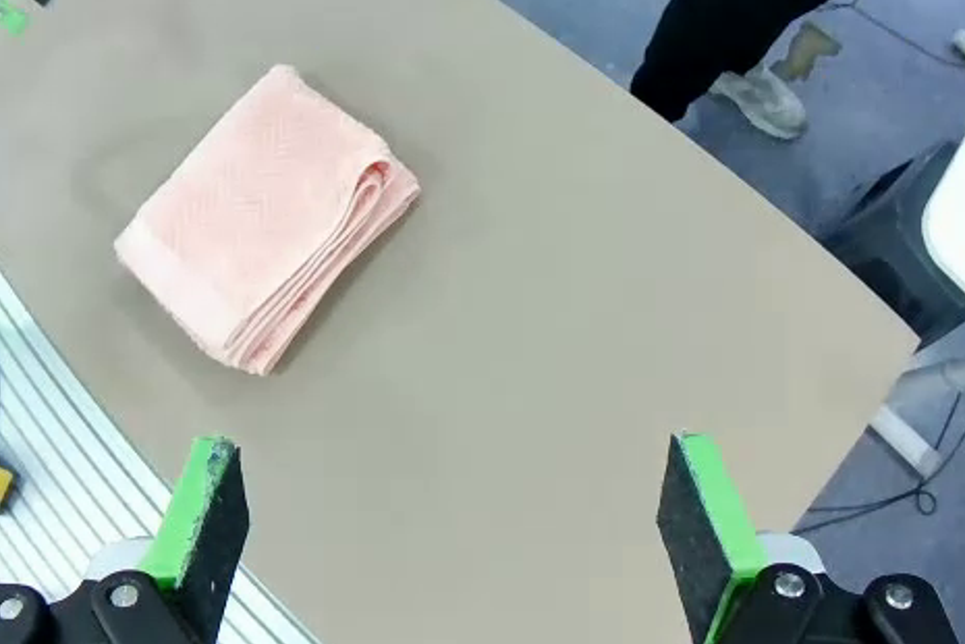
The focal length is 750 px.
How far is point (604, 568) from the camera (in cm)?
62.6
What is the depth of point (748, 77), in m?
1.594
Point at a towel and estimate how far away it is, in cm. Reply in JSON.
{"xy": [270, 215], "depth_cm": 68.9}
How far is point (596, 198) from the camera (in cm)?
71.2
